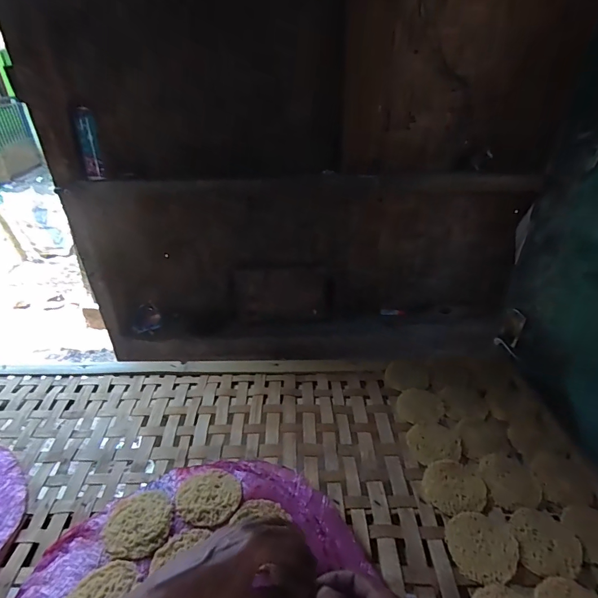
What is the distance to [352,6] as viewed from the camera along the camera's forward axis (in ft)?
2.249

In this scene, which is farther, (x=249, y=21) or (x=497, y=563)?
(x=249, y=21)

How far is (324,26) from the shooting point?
0.721 meters

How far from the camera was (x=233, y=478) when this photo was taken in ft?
1.663

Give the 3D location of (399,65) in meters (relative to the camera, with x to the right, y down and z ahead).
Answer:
(0.198, -0.461, 0.762)

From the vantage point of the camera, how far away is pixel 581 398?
2.037 feet

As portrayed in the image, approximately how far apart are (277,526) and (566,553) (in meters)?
0.353

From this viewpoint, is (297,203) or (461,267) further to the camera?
(461,267)

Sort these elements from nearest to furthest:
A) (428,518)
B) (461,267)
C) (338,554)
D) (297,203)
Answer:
(338,554)
(428,518)
(297,203)
(461,267)

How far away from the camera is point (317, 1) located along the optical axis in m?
0.701

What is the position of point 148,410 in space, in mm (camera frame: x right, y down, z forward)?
(-261, 194, 669)

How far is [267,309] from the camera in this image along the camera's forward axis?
99.5 cm

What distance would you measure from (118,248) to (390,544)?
837 millimetres

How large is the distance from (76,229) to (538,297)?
958mm

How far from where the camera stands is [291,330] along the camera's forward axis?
101.2 centimetres

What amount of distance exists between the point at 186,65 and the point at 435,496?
0.873m

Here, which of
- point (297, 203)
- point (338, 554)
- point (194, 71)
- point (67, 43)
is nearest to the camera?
point (338, 554)

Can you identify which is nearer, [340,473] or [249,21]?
[340,473]

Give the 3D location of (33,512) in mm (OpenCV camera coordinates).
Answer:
(-355, 285, 516)

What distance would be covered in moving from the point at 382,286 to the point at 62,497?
0.783 meters

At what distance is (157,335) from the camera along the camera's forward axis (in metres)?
1.024

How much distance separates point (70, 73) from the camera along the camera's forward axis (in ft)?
2.335

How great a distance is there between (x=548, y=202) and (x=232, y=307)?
70.7cm
